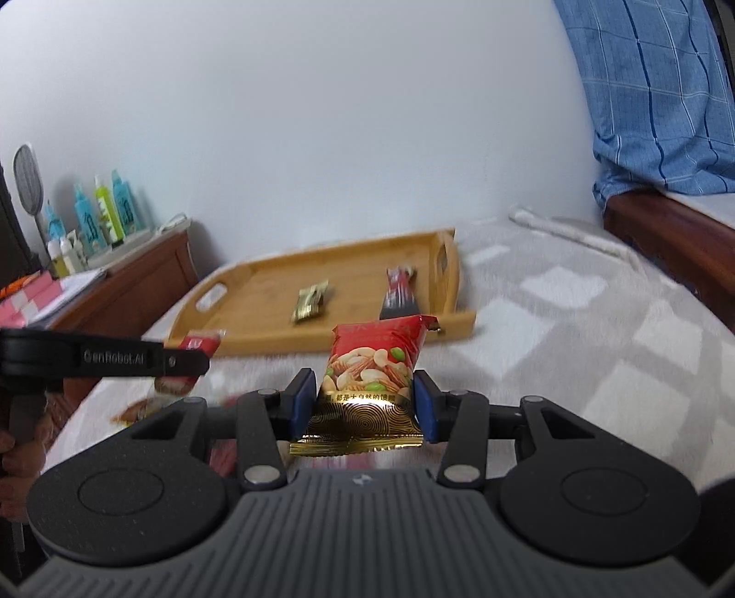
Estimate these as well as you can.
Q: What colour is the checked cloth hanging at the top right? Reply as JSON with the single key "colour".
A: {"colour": "blue"}
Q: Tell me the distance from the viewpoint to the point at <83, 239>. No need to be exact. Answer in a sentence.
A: From the lens, the point at <83, 239> is about 609 mm away.
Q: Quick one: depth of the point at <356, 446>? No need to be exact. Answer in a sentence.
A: In this image, the depth of the point at <356, 446> is roughly 119 mm.
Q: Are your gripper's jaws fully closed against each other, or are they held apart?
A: Held apart, around a packet
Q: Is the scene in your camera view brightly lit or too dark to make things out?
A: Bright enough to see clearly
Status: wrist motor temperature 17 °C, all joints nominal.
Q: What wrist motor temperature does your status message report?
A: My status message reports a wrist motor temperature of 17 °C.
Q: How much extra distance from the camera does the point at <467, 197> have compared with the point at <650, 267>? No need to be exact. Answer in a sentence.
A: The additional distance from the camera to the point at <467, 197>, beyond the point at <650, 267>, is 330 mm.
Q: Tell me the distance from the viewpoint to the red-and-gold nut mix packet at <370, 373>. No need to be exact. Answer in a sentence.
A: The photo places the red-and-gold nut mix packet at <370, 373> at a depth of 133 mm.
